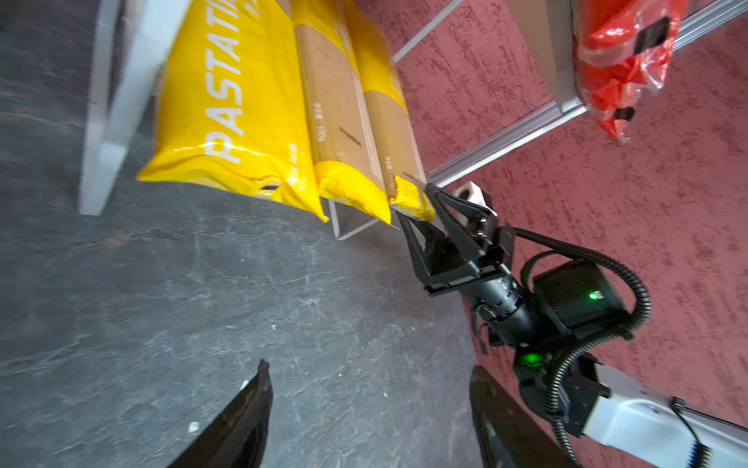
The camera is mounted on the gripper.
Input: How should the TCP move, along its own three axes, to reach the bag at (232, 132)? Answer in inches. Roughly is fine. Answer in JSON. Use signs: + is right and down and forward.
Output: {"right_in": -2, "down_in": -3, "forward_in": 2}
